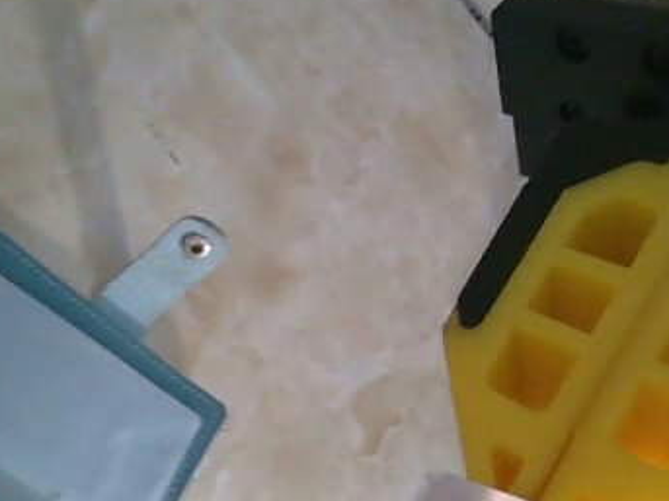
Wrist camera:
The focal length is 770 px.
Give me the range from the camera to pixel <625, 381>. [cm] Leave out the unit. 10.2
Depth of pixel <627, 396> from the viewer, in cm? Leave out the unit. 10.1
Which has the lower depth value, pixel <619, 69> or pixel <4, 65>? pixel <619, 69>
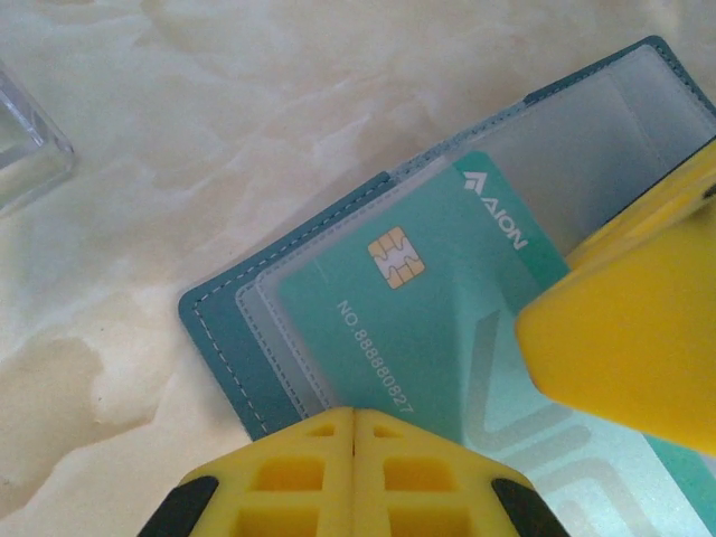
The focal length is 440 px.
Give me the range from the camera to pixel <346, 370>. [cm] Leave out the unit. 8.9
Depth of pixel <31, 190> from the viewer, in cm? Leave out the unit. 10.0
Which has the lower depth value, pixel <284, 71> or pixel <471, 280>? pixel <471, 280>
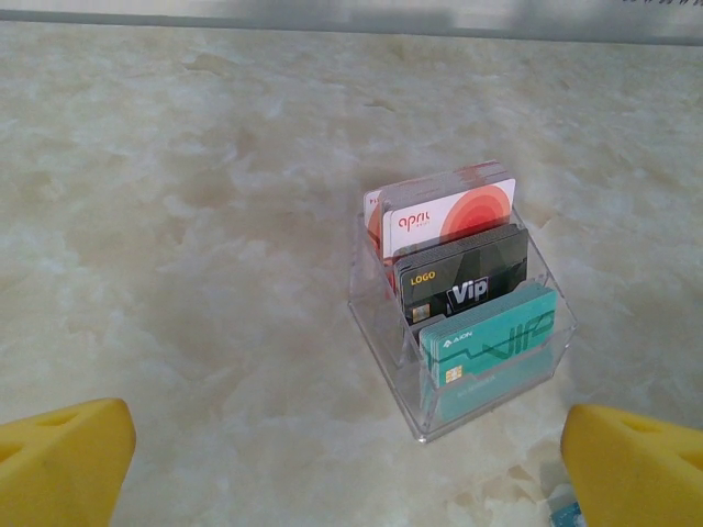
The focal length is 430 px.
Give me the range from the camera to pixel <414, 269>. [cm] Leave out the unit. 22.6
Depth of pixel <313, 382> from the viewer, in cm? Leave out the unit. 24.7
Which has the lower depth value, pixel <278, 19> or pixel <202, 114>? pixel <202, 114>
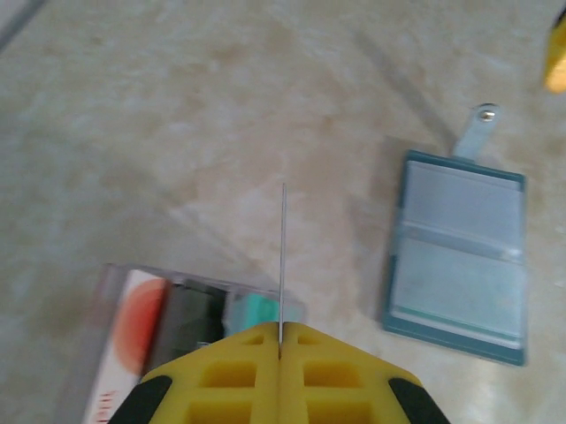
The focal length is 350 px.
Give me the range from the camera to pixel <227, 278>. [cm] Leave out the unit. 26.8
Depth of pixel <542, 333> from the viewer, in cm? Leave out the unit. 25.4
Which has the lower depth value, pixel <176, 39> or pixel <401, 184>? pixel <401, 184>
